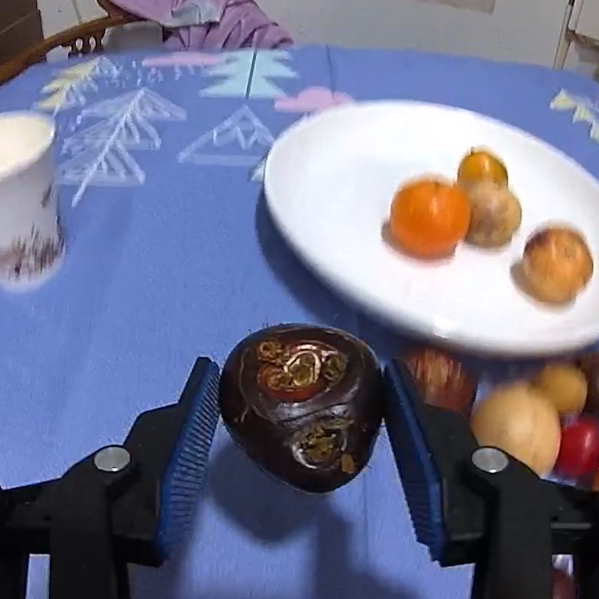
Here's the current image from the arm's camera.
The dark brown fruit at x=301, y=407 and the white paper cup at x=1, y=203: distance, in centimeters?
Looks like 18.7 centimeters.
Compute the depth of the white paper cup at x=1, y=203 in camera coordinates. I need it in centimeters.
About 20.0 centimeters.
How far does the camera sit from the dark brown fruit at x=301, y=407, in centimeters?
Around 10.4 centimeters.
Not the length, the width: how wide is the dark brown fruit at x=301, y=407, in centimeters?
About 4.1 centimeters.
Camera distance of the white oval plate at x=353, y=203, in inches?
Somewhere near 12.3 inches.
